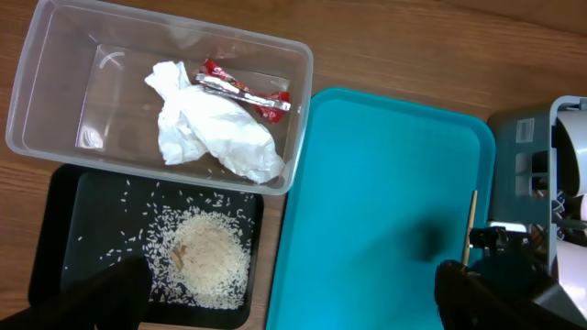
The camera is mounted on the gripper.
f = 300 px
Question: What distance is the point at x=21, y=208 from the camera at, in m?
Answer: Approximately 0.396m.

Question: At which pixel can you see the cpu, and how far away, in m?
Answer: No cpu in view, so I can't say.

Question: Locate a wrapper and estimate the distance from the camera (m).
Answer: x=244, y=87, 0.415m

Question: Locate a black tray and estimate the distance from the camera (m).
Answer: x=50, y=228, 0.378m

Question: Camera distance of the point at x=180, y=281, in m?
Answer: The depth is 0.412m.

